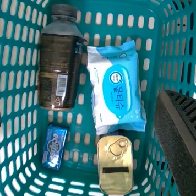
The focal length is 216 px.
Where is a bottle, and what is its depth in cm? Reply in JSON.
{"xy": [62, 62], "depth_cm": 32.2}
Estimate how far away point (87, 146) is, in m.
0.401
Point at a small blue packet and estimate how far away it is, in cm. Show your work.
Pixel: (54, 147)
Edge pixels: (49, 167), (58, 126)
Span in the image = sqrt((58 - 49)^2 + (167 - 126)^2) = 42 px
True span ≈ 7.6 cm
Depth = focal length * true span / span in the image = 216 * 7.6 / 42 = 39.1 cm
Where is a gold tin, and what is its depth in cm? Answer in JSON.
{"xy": [114, 169], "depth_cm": 35.0}
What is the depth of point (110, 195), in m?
0.352
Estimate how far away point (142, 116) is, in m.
0.345
